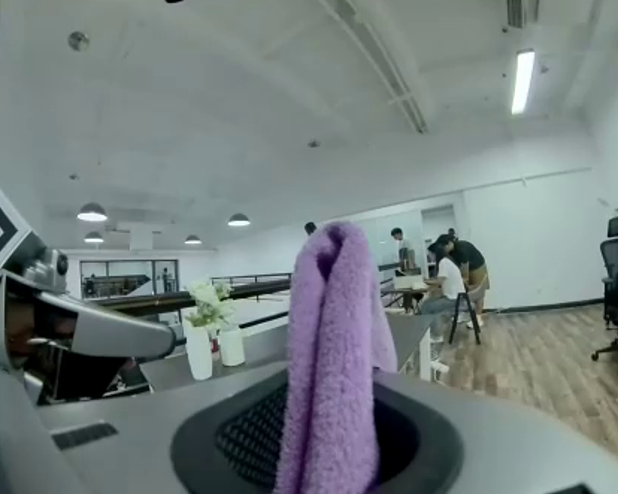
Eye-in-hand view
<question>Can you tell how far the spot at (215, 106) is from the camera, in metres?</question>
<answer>Around 2.881 metres.</answer>
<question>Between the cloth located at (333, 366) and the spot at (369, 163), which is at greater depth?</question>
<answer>The spot at (369, 163) is further away.</answer>
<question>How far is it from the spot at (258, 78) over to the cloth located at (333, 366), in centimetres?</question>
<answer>334.4 centimetres</answer>
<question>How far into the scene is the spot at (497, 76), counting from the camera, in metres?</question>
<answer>The camera is 2.015 metres from the spot at (497, 76).</answer>
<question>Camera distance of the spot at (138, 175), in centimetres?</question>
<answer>Around 387.1 centimetres.</answer>
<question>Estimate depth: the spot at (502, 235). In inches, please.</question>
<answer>I'd estimate 111.7 inches.</answer>
